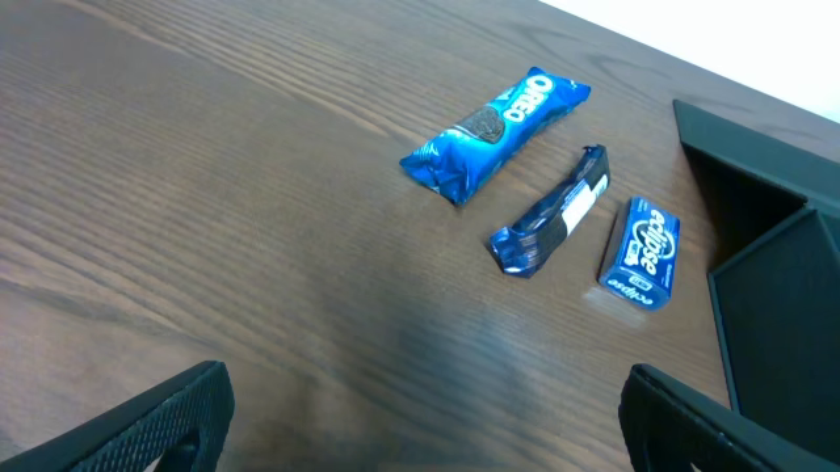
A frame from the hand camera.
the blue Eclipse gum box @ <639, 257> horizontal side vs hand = right
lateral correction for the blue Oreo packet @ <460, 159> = right
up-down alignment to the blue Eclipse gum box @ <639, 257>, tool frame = 58 mm down
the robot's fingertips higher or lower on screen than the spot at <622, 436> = higher
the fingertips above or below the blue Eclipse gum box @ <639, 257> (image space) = below
